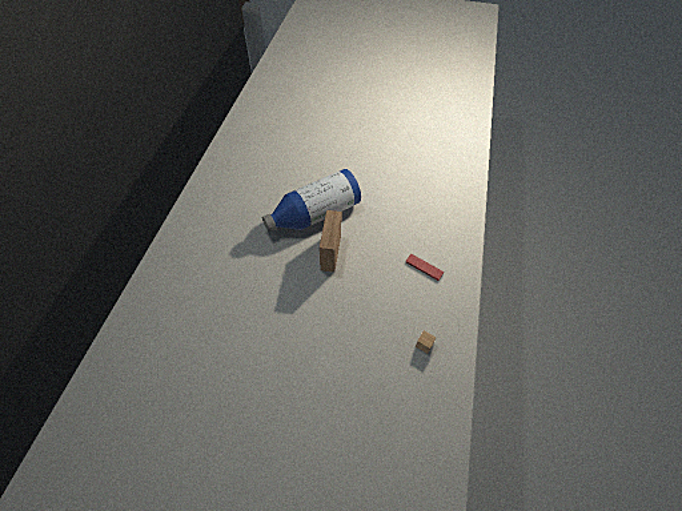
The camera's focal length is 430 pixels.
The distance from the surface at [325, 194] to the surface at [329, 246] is 12 cm.
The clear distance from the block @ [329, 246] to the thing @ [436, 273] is 12 cm.
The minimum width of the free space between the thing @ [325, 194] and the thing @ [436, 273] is 14 cm.
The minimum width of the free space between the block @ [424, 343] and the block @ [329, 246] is 18 cm.
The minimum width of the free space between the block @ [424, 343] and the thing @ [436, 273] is 11 cm.
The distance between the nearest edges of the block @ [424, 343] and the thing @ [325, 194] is 27 cm.
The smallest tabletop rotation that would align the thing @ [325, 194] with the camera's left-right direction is 31°.
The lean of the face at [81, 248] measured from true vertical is 0°.
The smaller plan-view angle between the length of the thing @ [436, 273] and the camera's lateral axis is 35°.
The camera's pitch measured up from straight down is 34°.
